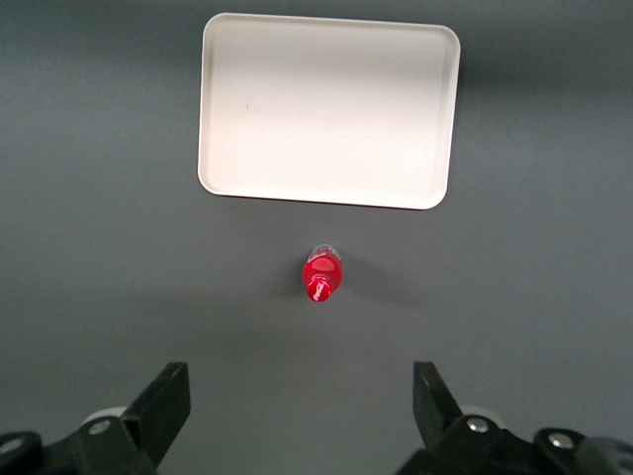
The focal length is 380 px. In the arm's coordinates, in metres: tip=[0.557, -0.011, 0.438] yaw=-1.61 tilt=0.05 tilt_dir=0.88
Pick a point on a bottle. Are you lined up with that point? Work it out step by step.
Bottle: pixel (323, 266)
Going straight down, the gripper lands at: (326, 249)
Error right in the picture ≈ -0.001 m
Error up in the picture ≈ -0.013 m
Picture right, in the arm's axes = (cos(yaw), sin(yaw)) = (cos(-1.61), sin(-1.61)) = (-0.039, -0.999)
Picture up, in the arm's axes = (-sin(yaw), cos(yaw)) = (0.999, -0.039)
Move = error right * picture right + error up * picture up = -0.001 * (-0.039, -0.999) + (-0.013) * (0.999, -0.039) = (-0.013, 0.002) m
Goal = tip + move = (0.557, -0.011) + (-0.013, 0.002) = (0.544, -0.009) m
Length of the move = sqrt((-0.013)^2 + 0.002^2) = 0.013 m
Lined up (within 0.02 m)? 0.013 < 0.02, so yes
